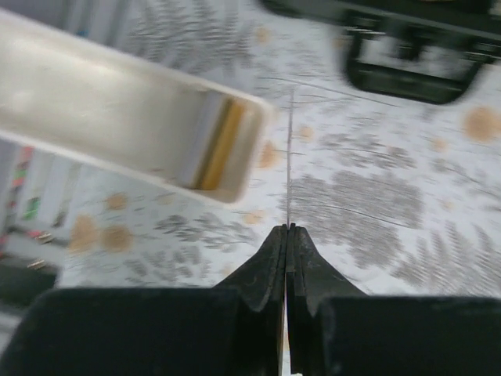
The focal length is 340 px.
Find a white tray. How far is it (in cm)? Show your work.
Location: (63, 95)
Opposite edges: (83, 161), (119, 53)
Size in the image = sqrt((119 - 83)^2 + (161 - 53)^2) = 114 px
Physical size: about 10.3 cm
Depth = focal length * physical size / size in the image = 340 * 10.3 / 114 = 30.7 cm
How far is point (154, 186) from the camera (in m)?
0.34
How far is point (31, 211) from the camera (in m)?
0.35
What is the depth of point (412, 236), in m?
0.37
